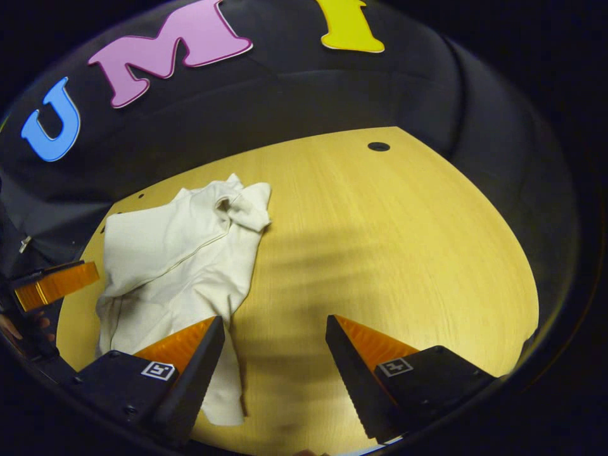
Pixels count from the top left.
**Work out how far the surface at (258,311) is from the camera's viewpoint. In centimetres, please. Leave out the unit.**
22.1

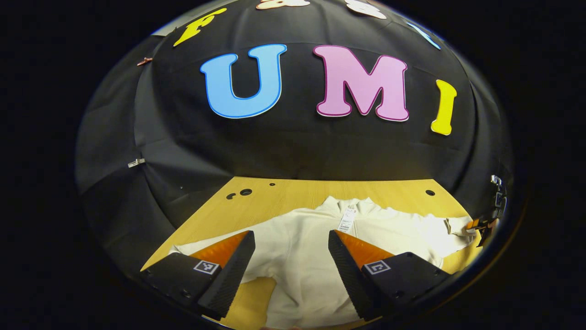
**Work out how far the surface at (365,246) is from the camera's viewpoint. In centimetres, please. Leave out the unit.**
10.0

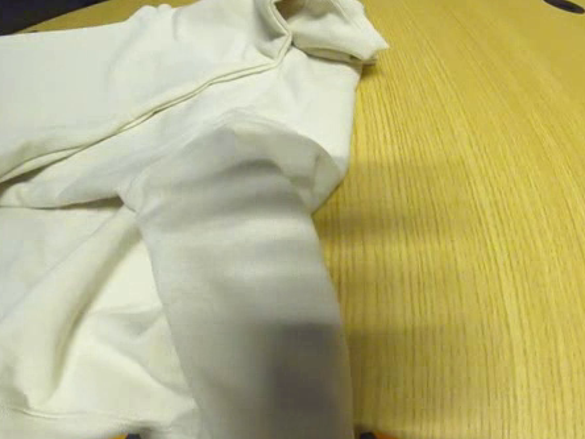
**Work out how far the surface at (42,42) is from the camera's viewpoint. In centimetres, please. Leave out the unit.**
31.4

